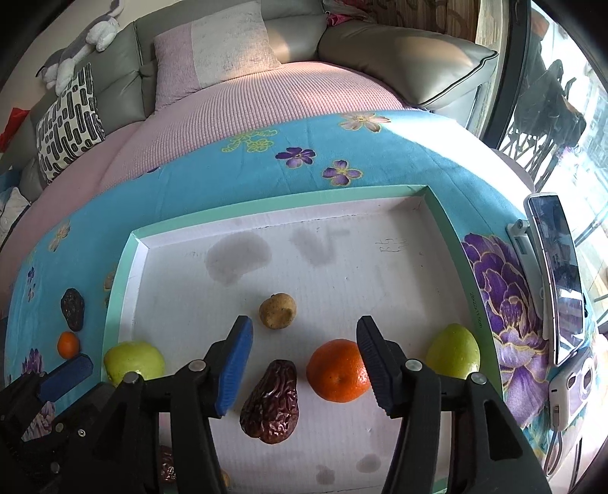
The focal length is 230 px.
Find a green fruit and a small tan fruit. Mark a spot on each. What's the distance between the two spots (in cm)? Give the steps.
Green fruit: at (453, 355), depth ≈ 10.8 cm
Small tan fruit: at (277, 311), depth ≈ 14.8 cm
Offset across the image ≈ 10.7 cm
Depth offset = 14.8 - 10.8 = 4.0 cm
Distance = √(offset across the image² + depth offset²) = √(10.7² + 4.0²) = 11.4 cm
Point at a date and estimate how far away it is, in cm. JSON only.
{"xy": [272, 403], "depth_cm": 11.2}
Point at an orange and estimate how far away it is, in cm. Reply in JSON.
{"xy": [338, 376], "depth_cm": 11.3}
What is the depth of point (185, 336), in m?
0.16
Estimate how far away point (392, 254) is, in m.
0.18
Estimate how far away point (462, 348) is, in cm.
10.9
